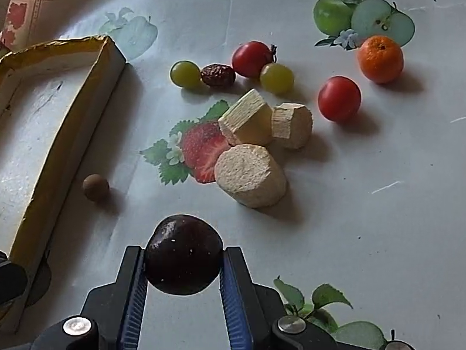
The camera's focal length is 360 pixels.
Which side of the smooth red tomato located at (339, 97) needs a block so the round brown fruit located at (186, 248) can't slide sideways into it, right or left, from the camera's view?
left
If something struck the smooth red tomato located at (339, 97) on its right as seen in the photo, would the smooth red tomato located at (339, 97) move toward the middle or the edge of the frame?
the middle
If you cropped rows off the top of the photo one at a time, which of the smooth red tomato located at (339, 97) or the round brown fruit located at (186, 248) would disappear first?
the smooth red tomato
